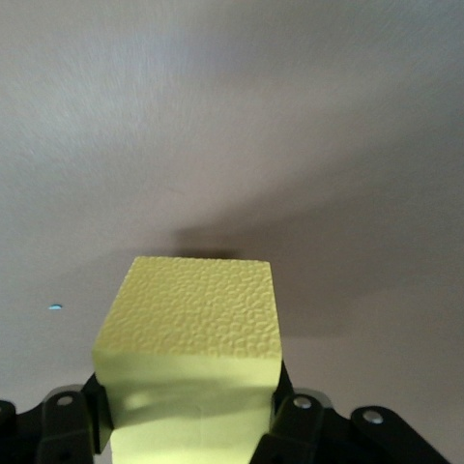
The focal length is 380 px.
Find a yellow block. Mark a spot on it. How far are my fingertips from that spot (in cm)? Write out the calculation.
Where the fingertips would meet: pixel (195, 377), depth ≈ 16.4 cm
Yellow block: pixel (188, 350), depth ≈ 11.5 cm
Ahead = object depth - fingertip depth = 11.5 - 16.4 = -4.9 cm
Right of the fingertips ≈ 0.1 cm
Down from the fingertips ≈ -2.7 cm
Straight-line distance = √(ahead² + right² + down²) = √((-4.9)² + 0.1² + (-2.7)²) = 5.6 cm
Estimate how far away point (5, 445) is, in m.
0.102
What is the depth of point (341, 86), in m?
0.159
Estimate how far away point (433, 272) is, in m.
0.192
